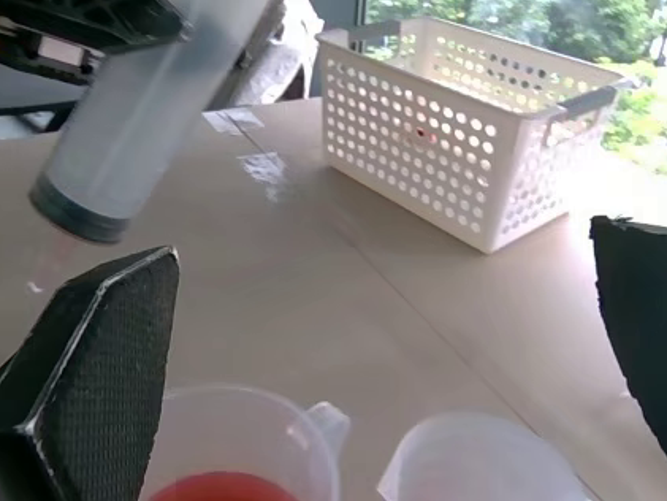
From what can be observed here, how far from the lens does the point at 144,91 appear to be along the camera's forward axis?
0.241 metres

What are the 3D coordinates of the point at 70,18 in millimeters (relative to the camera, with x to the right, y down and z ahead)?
(-90, -80, 206)

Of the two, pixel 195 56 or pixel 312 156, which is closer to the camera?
pixel 195 56

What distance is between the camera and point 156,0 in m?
0.214

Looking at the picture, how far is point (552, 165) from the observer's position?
538 mm

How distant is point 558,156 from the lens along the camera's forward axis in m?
0.534

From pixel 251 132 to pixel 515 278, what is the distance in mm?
364

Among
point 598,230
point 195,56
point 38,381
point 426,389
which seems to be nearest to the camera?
point 38,381

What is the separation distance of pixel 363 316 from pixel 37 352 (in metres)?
0.403

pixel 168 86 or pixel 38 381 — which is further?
pixel 168 86

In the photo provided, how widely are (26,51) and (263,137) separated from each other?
503 mm

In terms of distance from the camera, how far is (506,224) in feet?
1.761

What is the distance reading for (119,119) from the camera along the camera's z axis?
0.245 metres

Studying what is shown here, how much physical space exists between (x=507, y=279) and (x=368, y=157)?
179mm

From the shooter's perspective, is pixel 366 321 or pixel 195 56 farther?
pixel 366 321

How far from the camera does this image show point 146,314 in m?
0.089

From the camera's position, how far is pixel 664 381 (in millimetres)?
81

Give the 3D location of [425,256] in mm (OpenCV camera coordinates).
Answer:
(80, 5, 538)

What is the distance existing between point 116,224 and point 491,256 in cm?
36.5

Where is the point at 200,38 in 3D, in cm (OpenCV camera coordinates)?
(-5.2, -8.3, 23.7)

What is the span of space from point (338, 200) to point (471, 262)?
5.65 inches

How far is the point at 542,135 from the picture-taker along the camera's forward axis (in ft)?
1.612

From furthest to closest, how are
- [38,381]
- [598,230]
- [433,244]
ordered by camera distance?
1. [433,244]
2. [598,230]
3. [38,381]
